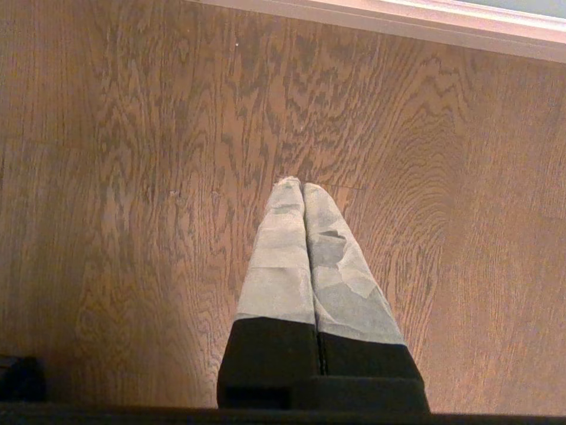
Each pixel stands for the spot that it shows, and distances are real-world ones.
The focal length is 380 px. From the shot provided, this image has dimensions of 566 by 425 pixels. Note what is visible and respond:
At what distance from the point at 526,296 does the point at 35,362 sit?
734 millimetres

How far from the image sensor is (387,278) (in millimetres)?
563

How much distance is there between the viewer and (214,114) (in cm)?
52.1

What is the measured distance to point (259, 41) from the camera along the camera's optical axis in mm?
516

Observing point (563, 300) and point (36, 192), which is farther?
point (563, 300)

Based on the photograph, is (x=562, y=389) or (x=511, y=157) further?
(x=562, y=389)

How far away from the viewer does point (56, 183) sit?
51.3cm

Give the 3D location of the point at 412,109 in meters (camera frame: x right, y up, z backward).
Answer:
(0.180, 0.144, -0.541)

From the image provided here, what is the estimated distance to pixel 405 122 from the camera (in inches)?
21.34

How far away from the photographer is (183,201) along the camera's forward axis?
1.735 feet

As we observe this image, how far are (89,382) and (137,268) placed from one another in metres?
0.188

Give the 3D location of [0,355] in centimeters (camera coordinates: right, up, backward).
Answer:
(-39.4, -19.8, -50.3)

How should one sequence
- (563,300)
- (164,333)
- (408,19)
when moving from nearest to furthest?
(408,19)
(164,333)
(563,300)

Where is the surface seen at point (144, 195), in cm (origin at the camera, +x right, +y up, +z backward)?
(-19.6, 2.4, -52.4)

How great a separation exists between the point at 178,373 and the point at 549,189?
23.96 inches

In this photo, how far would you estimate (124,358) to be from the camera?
544 millimetres

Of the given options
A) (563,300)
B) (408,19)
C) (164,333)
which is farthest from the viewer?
(563,300)

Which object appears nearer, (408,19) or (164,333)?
(408,19)

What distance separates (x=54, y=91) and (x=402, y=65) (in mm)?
481

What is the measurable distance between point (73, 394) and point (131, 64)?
1.591ft

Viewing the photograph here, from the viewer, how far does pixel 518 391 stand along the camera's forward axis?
603mm

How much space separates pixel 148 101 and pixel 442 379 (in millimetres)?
597

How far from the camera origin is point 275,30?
1.693ft
